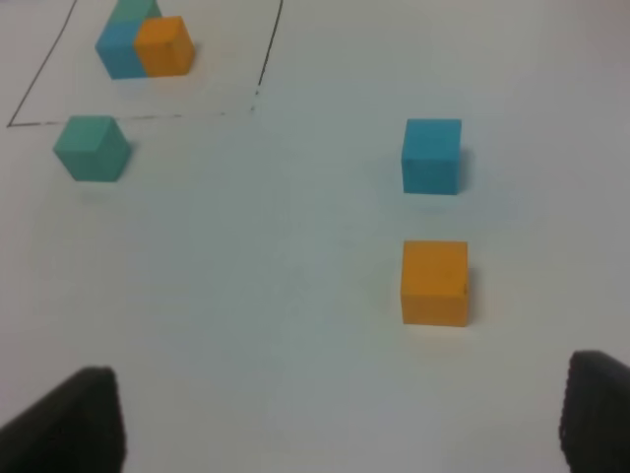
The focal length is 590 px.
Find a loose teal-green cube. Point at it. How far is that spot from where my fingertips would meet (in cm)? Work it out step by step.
Where the fingertips would meet: at (336, 392), depth ~ 12.0 cm
Loose teal-green cube: at (92, 148), depth ~ 46.4 cm
Forward = object depth - fingertip depth = 46.4 - 12.0 = 34.4 cm
Right of the fingertips ~ -17.6 cm
Down from the fingertips ~ -10.2 cm
Distance = sqrt(forward**2 + right**2 + down**2) = sqrt(34.4**2 + (-17.6)**2 + (-10.2)**2) = 40.0 cm
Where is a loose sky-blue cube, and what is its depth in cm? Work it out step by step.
Location: (432, 157)
Edges: (431, 119), (431, 193)
Apparent size = 193 - 119 = 74 px
True size ~ 5.2 cm
Distance from the camera = focal length * true size / apparent size = 590 * 5.2 / 74 = 41.5 cm
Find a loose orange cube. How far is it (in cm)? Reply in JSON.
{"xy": [433, 282], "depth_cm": 35.2}
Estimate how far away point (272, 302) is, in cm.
39.9
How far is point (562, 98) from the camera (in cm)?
46.7
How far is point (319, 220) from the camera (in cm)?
43.4
